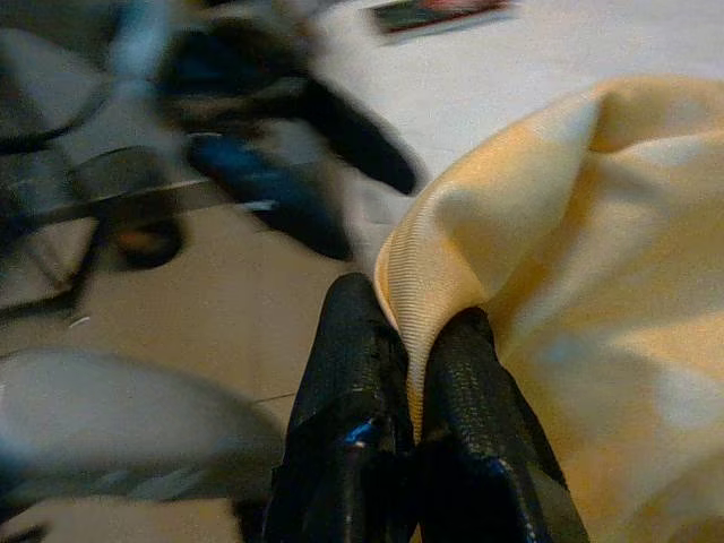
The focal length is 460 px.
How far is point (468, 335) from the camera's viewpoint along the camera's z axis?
6.8 centimetres

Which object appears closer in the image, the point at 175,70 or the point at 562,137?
the point at 562,137

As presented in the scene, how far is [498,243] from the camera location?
7.9 cm

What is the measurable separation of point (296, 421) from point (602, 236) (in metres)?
0.07

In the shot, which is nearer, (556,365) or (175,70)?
(556,365)

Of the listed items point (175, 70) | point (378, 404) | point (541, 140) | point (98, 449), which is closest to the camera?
point (378, 404)

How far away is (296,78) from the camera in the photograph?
0.21 meters

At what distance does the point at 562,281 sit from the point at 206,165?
135 millimetres

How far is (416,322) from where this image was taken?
7.0cm

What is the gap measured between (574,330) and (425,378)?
4.3 cm

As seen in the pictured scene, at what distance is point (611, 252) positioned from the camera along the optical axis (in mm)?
91

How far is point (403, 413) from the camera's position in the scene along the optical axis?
60 millimetres

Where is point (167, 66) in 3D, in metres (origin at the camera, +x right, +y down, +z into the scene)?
(-0.075, -0.079, 0.179)

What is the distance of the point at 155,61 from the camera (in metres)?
0.18

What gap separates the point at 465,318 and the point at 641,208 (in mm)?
49

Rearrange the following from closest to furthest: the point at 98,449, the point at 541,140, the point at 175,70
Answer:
the point at 541,140
the point at 175,70
the point at 98,449

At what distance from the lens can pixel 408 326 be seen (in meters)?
0.07

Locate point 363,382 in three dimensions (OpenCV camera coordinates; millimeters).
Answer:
(0, 15, 61)

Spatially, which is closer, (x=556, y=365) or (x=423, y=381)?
(x=423, y=381)

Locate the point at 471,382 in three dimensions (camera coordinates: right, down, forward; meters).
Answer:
(0.015, 0.016, 0.063)

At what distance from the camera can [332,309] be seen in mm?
73
